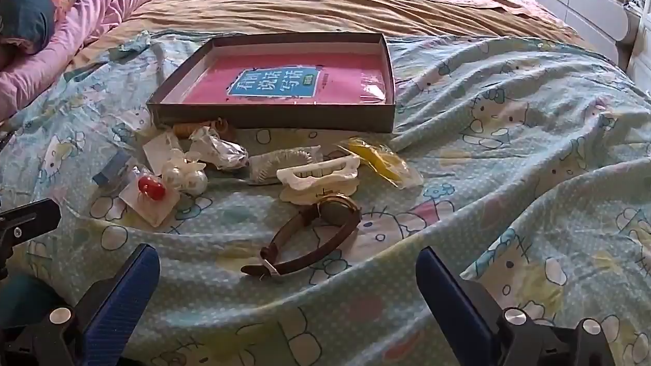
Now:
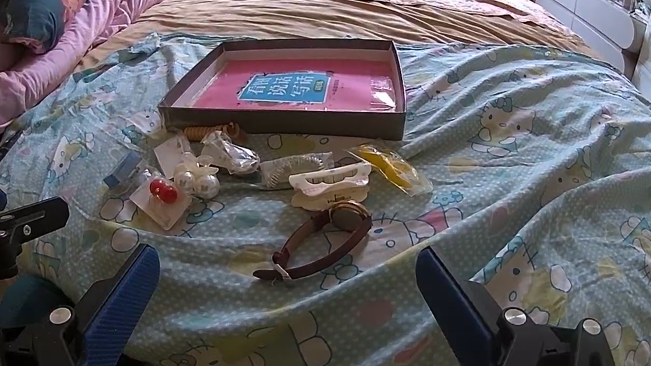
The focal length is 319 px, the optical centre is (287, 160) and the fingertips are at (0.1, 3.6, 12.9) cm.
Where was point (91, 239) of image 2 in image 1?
[82, 238]
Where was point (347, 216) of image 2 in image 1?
[336, 210]
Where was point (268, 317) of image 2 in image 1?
[257, 313]
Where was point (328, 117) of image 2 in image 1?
[318, 111]
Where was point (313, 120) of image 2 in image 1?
[302, 114]
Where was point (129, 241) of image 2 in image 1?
[118, 239]
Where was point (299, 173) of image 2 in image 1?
[287, 168]
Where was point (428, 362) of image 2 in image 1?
[421, 358]
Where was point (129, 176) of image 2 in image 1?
[118, 173]
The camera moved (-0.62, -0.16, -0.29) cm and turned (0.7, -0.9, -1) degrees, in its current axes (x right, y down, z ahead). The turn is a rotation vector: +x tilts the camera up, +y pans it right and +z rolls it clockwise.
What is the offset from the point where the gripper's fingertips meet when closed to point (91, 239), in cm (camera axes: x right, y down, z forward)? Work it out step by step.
In image 1: (82, 238)
Lens distortion: too large to triangulate
Depth ~ 27.3 cm
Right of the camera ~ -20.0 cm
Down from the camera ~ 8.1 cm
Offset = (right, down, depth) - fingertips = (-20.0, 8.1, 27.3) - (0.1, 3.6, 12.9) = (-20.1, 4.5, 14.4) cm
Is that point where the fingertips would close? no
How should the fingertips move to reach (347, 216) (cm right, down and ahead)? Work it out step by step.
In image 1: (336, 210)
Lens distortion: small
With the camera's turn undone = (336, 210) rotated by (-0.7, 0.9, 1) degrees = (340, 215)
Shift in x = 340 - 347 = -7 px, too small to triangulate
Depth ~ 25.2 cm
Right of the camera = (x - centre x) * depth / focal length = (347 - 287) * 25.2 / 319 = 4.7 cm
Down from the camera = (y - centre y) * depth / focal length = (216 - 160) * 25.2 / 319 = 4.4 cm
Offset = (right, down, depth) - fingertips = (4.7, 4.4, 25.2) - (0.1, 3.6, 12.9) = (4.6, 0.8, 12.3) cm
Is that point where the fingertips would close? no
